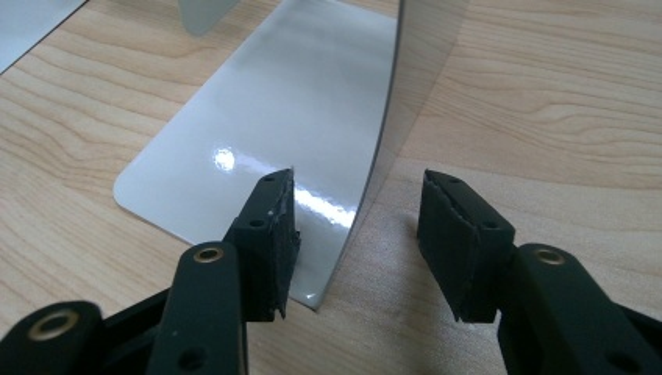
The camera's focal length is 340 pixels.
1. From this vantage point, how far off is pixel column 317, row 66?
approx. 15.1 centimeters
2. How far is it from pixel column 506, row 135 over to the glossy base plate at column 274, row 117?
approx. 9.2 centimeters
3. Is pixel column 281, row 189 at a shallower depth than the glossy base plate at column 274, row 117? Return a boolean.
true
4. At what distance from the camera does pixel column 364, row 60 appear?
approx. 15.3 centimeters
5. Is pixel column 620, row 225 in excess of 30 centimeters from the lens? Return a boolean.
false
